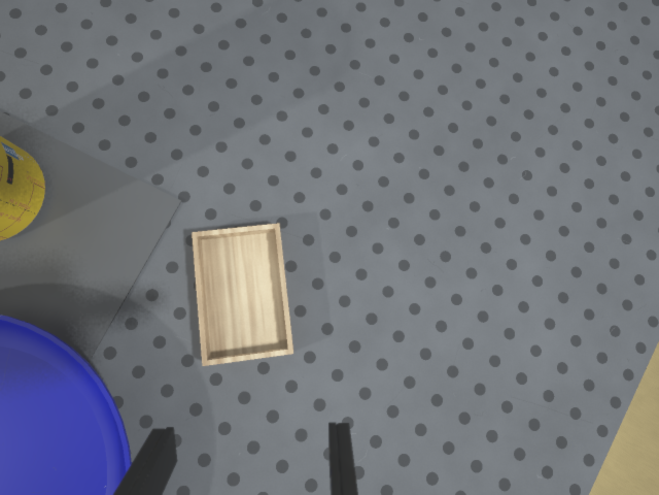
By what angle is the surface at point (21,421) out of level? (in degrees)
0°

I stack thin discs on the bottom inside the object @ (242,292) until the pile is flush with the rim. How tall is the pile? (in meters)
0.012 m

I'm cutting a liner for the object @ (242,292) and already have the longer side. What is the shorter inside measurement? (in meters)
0.049 m

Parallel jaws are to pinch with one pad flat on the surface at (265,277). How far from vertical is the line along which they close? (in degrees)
0°

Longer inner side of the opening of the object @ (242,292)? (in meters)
0.076 m

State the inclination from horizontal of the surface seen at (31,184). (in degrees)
90°

